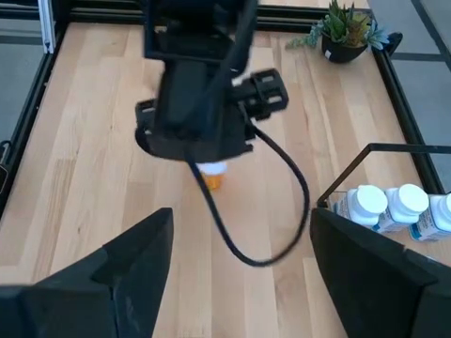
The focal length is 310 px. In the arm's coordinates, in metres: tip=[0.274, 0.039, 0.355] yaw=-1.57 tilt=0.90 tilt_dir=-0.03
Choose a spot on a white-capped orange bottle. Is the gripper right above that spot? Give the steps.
White-capped orange bottle: pixel (213, 170)
Where the gripper would land: (208, 314)
Error right in the picture ≈ 0.005 m
Error up in the picture ≈ 0.193 m
Picture right, in the arm's axes = (cos(yaw), sin(yaw)) = (cos(-1.57), sin(-1.57)) = (0.001, -1.000)
Picture up, in the arm's axes = (-sin(yaw), cos(yaw)) = (1.000, 0.001)
Move = error right × picture right + error up × picture up = 0.005 × (0.001, -1.000) + 0.193 × (1.000, 0.001) = (0.193, -0.005) m
Goal = tip + move = (0.274, 0.039) + (0.193, -0.005) = (0.467, 0.034) m
Length of the move = √(0.193² + (-0.005)²) = 0.193 m
Lined up (within 0.02 m)? 0.193 ≥ 0.02, so no
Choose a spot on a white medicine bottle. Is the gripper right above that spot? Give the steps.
White medicine bottle: pixel (361, 206)
Where the gripper would land: (208, 314)
Error right in the picture ≈ 0.188 m
Error up in the picture ≈ 0.114 m
Picture right, in the arm's axes = (cos(yaw), sin(yaw)) = (cos(-1.57), sin(-1.57)) = (0.001, -1.000)
Picture up, in the arm's axes = (-sin(yaw), cos(yaw)) = (1.000, 0.001)
Move = error right × picture right + error up × picture up = 0.188 × (0.001, -1.000) + 0.114 × (1.000, 0.001) = (0.114, -0.188) m
Goal = tip + move = (0.274, 0.039) + (0.114, -0.188) = (0.388, -0.149) m
Length of the move = √(0.114² + (-0.188)²) = 0.220 m
Lined up (within 0.02 m)? 0.220 ≥ 0.02, so no
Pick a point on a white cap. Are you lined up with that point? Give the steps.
White cap: pixel (413, 197)
Where the gripper would land: (208, 314)
Error right in the picture ≈ 0.260 m
Error up in the picture ≈ 0.125 m
Picture right, in the arm's axes = (cos(yaw), sin(yaw)) = (cos(-1.57), sin(-1.57)) = (0.001, -1.000)
Picture up, in the arm's axes = (-sin(yaw), cos(yaw)) = (1.000, 0.001)
Move = error right × picture right + error up × picture up = 0.260 × (0.001, -1.000) + 0.125 × (1.000, 0.001) = (0.125, -0.260) m
Goal = tip + move = (0.274, 0.039) + (0.125, -0.260) = (0.399, -0.221) m
Length of the move = √(0.125² + (-0.260)²) = 0.288 m
Lined up (within 0.02 m)? 0.288 ≥ 0.02, so no
